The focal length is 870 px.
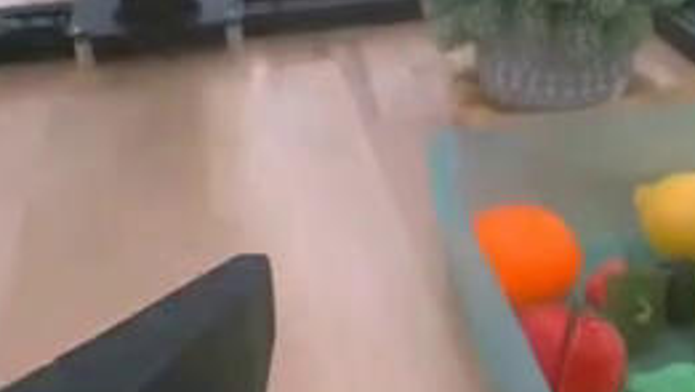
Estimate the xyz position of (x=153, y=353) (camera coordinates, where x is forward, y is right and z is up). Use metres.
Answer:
(0.082, -0.018, -0.014)

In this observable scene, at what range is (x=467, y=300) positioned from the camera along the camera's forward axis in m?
0.356

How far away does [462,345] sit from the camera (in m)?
0.362

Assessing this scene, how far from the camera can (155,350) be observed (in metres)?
0.082

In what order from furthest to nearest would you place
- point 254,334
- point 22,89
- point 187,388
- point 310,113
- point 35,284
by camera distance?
1. point 22,89
2. point 310,113
3. point 35,284
4. point 254,334
5. point 187,388

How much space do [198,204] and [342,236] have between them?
0.086 m

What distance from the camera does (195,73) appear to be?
62.8 centimetres

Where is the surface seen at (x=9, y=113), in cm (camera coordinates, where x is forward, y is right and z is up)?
(58.6, -21.9, 5.4)

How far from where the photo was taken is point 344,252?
426 mm

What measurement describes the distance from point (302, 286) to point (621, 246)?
150mm

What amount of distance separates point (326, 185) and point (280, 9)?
0.820 ft

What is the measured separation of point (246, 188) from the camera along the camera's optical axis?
1.593 feet

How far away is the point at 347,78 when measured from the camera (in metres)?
0.604

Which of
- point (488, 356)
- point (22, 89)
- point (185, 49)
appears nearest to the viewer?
point (488, 356)

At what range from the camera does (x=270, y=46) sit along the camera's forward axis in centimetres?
66.1

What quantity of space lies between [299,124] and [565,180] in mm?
204

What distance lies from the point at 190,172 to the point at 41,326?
13.9 cm

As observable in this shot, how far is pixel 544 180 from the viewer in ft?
1.287

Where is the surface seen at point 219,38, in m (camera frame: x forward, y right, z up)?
(0.666, -0.095, 0.120)

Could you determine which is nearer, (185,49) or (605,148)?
(605,148)

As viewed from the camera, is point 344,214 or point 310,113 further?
point 310,113

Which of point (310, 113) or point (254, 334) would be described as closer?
point (254, 334)

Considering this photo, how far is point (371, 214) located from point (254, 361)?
348 mm
